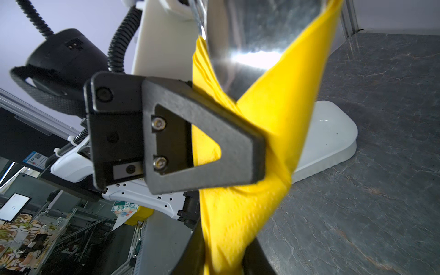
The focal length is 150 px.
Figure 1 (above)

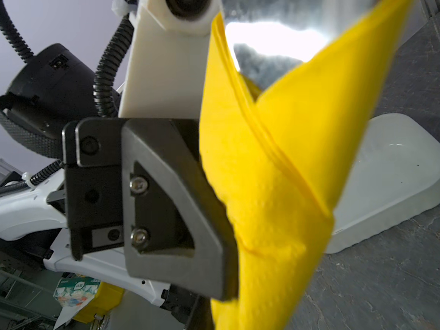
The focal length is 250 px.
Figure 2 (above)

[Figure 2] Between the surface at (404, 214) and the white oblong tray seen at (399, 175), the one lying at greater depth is the white oblong tray seen at (399, 175).
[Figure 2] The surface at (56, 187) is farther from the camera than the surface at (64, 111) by 0.11 meters.
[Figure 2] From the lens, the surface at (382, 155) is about 0.46 meters away.
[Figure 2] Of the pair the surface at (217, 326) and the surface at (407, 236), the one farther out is the surface at (407, 236).
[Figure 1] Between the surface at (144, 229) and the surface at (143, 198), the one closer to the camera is the surface at (143, 198).
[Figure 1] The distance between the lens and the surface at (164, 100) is 0.08 meters.
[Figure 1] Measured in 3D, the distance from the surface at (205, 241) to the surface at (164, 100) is 0.06 meters.
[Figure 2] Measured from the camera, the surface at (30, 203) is 0.30 meters away.
